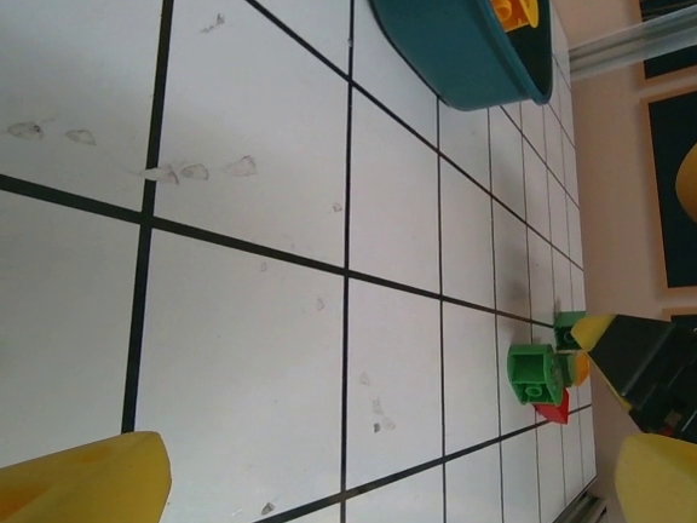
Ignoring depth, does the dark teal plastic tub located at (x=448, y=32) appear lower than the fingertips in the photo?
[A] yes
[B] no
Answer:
B
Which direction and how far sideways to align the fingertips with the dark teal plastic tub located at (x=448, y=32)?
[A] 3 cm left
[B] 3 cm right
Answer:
B
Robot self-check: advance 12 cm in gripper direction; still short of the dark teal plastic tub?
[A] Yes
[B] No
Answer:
A
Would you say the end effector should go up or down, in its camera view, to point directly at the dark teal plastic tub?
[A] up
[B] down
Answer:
A
